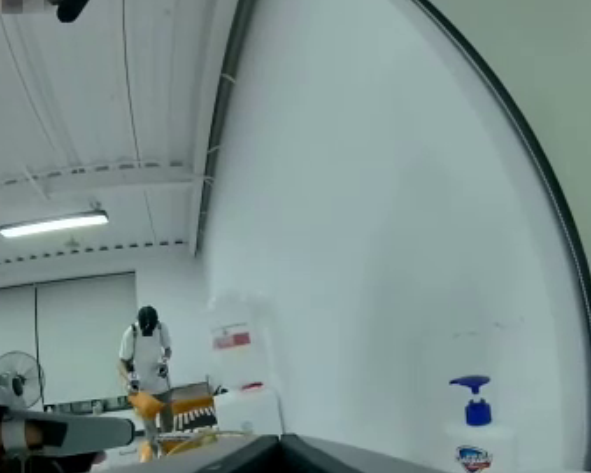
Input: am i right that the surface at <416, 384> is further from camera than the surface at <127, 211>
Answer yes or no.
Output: no
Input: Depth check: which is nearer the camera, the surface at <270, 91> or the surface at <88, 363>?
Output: surface at <270, 91>
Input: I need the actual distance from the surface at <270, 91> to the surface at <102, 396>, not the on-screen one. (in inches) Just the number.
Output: 189.2
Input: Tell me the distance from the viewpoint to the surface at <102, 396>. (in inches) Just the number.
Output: 122.4
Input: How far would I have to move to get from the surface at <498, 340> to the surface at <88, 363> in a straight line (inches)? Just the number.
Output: 201.3
